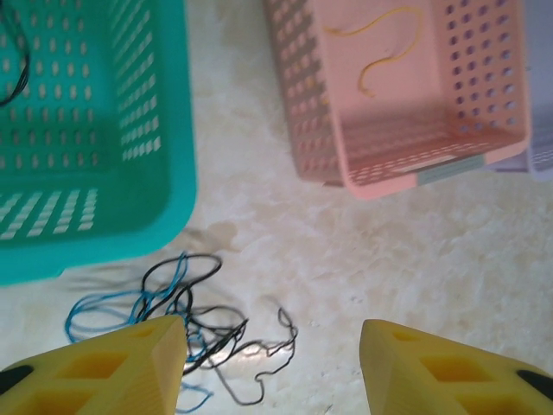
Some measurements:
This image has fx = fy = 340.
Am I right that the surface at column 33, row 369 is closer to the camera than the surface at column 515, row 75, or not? Yes.
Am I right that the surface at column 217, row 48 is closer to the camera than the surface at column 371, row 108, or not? Yes.
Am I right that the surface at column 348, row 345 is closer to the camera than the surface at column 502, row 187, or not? Yes.
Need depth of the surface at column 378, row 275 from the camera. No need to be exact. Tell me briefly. It's roughly 35 cm from the lens.
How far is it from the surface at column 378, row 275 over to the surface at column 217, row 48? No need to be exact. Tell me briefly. roughly 26 cm
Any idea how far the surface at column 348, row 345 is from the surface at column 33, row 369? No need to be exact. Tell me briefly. That's roughly 32 cm.
